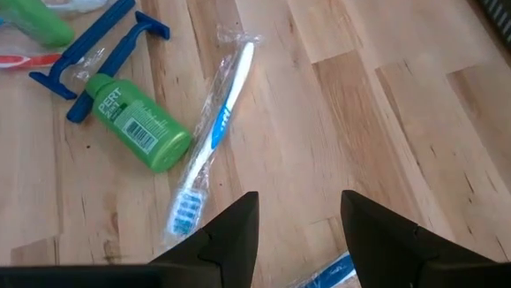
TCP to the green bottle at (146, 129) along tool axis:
10 cm
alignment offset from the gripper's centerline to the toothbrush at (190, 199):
left by 7 cm; down by 5 cm
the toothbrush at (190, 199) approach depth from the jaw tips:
8 cm
